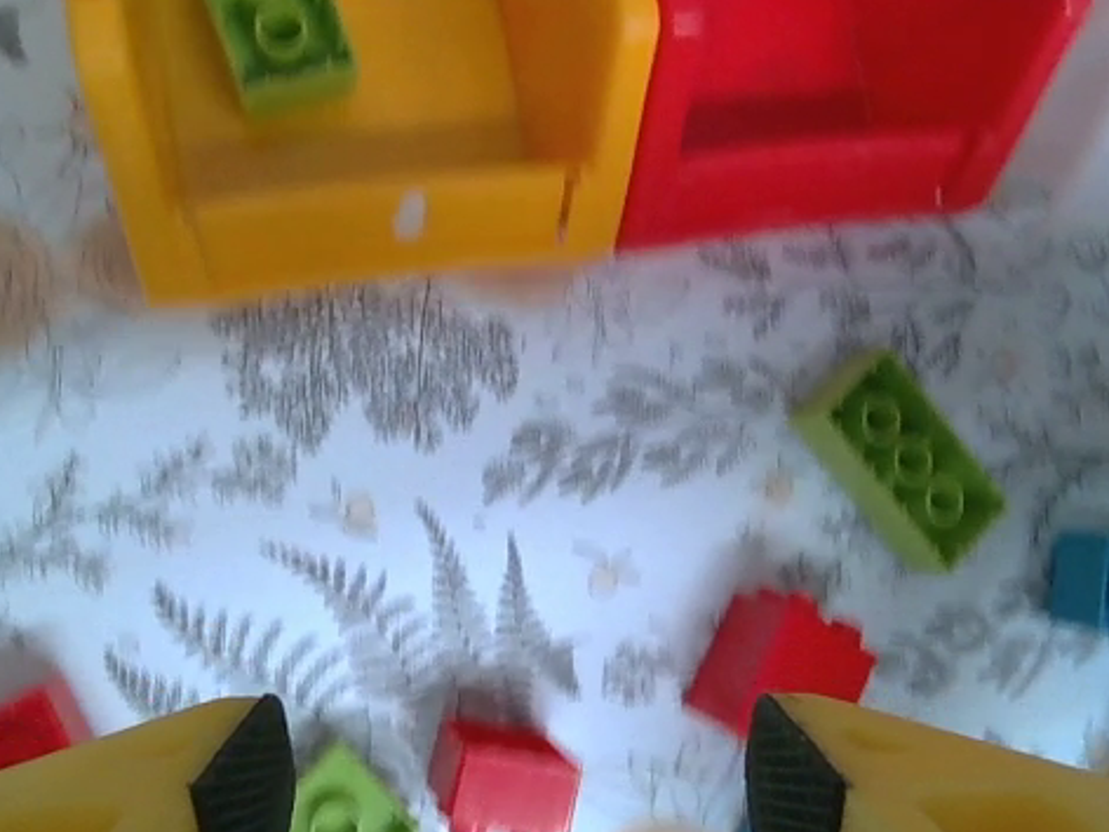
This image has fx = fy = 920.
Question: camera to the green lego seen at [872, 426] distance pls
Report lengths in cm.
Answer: 27.4

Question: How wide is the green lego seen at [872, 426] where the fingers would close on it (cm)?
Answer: 3.5

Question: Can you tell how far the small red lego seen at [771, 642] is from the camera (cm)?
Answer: 24.6

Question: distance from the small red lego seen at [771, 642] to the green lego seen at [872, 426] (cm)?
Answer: 7.5

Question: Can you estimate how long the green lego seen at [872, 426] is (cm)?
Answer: 6.7

